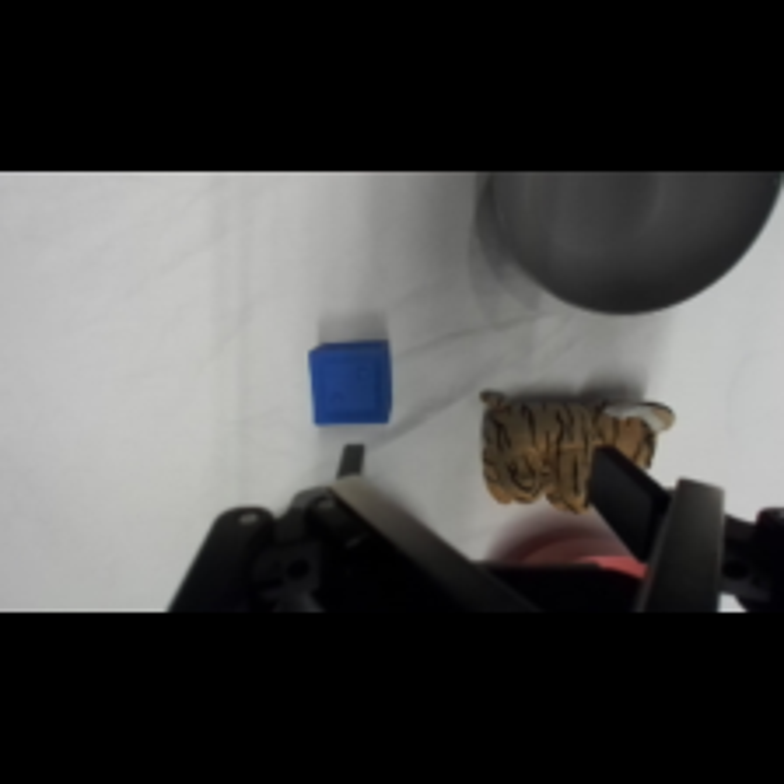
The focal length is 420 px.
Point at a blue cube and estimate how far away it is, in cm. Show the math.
Position in the image: (351, 383)
Opposite edges: (313, 385), (390, 385)
Span in pixels = 390 - 313 = 77 px
Real span ≈ 5.6 cm
Distance from the camera = focal length · real span / span in pixels = 420 · 5.6 / 77 = 30.5 cm
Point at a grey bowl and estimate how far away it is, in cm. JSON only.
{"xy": [596, 239], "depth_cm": 32.1}
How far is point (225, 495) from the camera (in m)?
0.382
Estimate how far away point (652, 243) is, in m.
0.314
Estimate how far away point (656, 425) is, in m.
0.307
